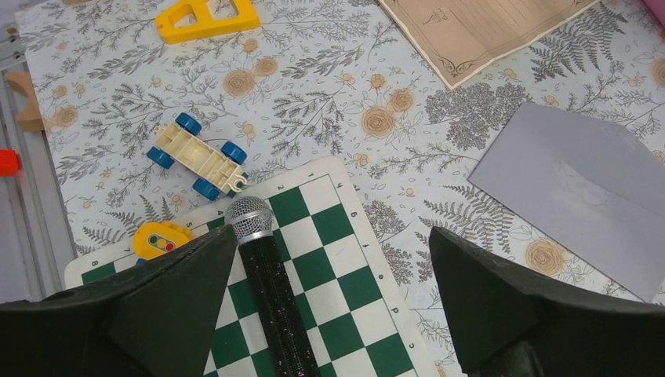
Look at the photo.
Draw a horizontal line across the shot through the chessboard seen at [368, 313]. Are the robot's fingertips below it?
No.
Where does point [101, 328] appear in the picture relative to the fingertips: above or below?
Below.
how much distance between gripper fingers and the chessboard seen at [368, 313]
23.0 centimetres.
